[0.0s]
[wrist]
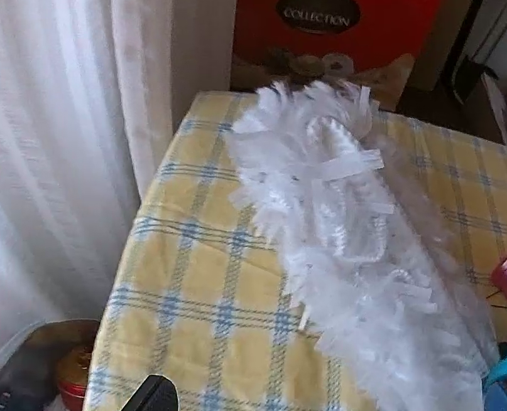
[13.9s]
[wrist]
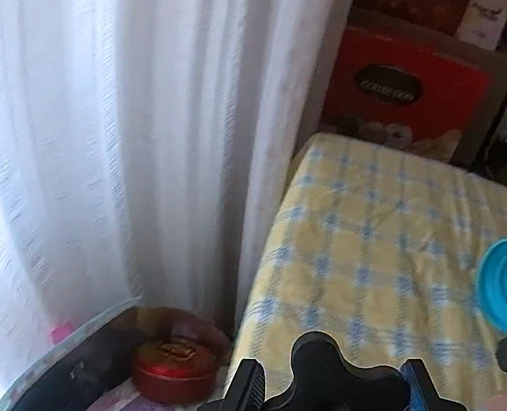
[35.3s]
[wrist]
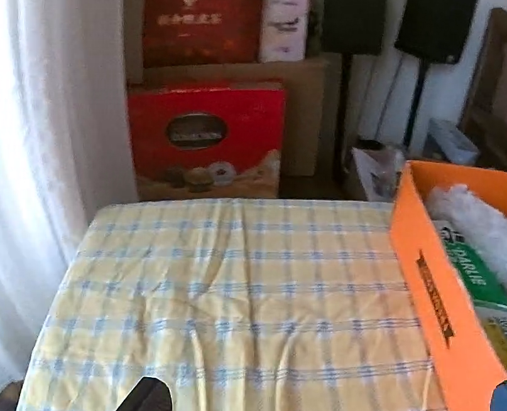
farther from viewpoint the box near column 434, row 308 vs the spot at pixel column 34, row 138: the spot at pixel column 34, row 138
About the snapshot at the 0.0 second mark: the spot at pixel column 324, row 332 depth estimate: 144 millimetres
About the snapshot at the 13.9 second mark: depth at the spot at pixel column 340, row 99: 646 millimetres
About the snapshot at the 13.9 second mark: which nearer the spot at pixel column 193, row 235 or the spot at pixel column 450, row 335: the spot at pixel column 450, row 335
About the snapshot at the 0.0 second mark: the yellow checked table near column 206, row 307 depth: 191 millimetres
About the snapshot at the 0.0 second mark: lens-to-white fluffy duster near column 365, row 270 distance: 147 millimetres
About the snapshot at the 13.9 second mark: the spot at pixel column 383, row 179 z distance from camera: 348 millimetres
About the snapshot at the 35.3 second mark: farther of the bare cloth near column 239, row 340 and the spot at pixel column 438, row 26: the spot at pixel column 438, row 26
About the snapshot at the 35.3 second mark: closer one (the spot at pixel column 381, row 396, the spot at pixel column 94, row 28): the spot at pixel column 381, row 396
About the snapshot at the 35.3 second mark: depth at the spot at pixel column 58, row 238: 450 millimetres
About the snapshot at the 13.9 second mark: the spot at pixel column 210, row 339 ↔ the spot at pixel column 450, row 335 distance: 325 millimetres
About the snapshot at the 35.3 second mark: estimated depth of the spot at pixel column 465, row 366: 211 millimetres
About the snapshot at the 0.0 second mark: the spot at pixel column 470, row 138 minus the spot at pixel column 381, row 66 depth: -252 millimetres
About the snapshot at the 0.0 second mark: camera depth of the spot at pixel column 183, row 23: 360 millimetres
